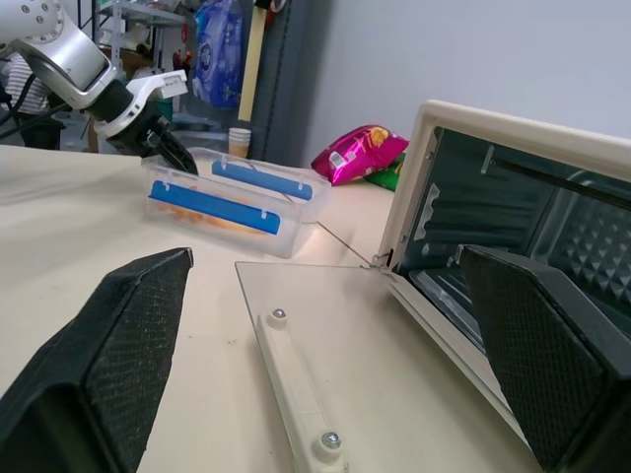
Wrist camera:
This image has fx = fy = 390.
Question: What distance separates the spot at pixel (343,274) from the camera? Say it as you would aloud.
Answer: forty-two centimetres

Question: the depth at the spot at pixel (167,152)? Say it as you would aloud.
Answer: forty-four centimetres

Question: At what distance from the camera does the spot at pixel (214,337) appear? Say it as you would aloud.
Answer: twenty-eight centimetres

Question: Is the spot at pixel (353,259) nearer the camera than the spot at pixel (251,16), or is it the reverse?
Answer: the spot at pixel (353,259)

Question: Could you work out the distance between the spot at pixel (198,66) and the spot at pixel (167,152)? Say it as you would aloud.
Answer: ninety centimetres

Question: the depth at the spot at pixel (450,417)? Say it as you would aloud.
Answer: twenty-five centimetres

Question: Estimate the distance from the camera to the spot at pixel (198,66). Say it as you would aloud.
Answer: one hundred twenty-one centimetres

